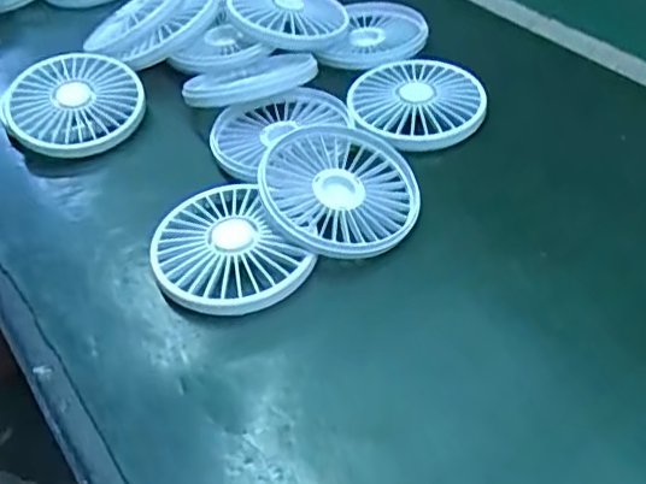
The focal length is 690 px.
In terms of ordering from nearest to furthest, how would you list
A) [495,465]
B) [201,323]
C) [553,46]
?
[495,465] < [201,323] < [553,46]

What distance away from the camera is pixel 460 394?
1.018 feet

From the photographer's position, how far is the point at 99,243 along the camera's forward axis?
0.392 metres

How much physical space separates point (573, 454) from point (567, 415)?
0.68 inches

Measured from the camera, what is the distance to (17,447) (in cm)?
109.7

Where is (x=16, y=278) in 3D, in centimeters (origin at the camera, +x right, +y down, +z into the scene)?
(-15.9, 1.9, 35.6)

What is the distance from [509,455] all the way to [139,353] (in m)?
0.178

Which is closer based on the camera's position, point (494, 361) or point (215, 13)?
point (494, 361)

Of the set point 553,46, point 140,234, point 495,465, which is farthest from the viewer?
point 553,46

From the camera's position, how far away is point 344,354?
0.325 meters

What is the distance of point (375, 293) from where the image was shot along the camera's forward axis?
0.357 meters

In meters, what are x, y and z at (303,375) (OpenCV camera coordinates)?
(-0.009, 0.061, 0.318)

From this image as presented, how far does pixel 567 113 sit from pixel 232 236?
0.240 metres

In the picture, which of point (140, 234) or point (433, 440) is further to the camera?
point (140, 234)

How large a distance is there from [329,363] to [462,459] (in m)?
0.072

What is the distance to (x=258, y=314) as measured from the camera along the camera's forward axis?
1.139ft

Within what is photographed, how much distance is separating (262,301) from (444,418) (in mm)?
106

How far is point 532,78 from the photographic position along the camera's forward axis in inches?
18.99

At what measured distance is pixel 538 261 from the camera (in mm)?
357

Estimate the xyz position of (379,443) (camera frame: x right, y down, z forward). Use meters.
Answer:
(0.024, 0.087, 0.298)

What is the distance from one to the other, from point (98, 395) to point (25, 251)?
0.354 feet

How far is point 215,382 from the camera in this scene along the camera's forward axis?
0.318 meters

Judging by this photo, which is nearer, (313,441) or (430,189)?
(313,441)
